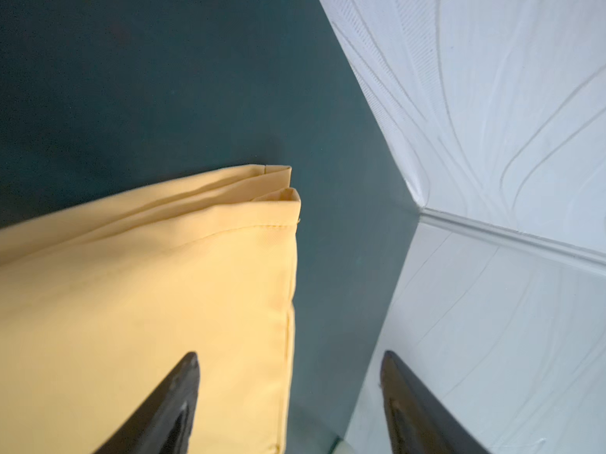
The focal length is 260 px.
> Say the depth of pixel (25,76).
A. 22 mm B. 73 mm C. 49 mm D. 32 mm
B.
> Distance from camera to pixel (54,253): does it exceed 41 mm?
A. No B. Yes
B.
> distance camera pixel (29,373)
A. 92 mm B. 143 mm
A.
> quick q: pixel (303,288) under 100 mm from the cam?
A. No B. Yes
A.
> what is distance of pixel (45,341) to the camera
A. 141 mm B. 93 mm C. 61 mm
B.
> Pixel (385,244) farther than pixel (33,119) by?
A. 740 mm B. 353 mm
B.
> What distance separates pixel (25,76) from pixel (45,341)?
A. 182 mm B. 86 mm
B.
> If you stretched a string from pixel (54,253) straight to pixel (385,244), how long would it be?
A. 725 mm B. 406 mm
B.
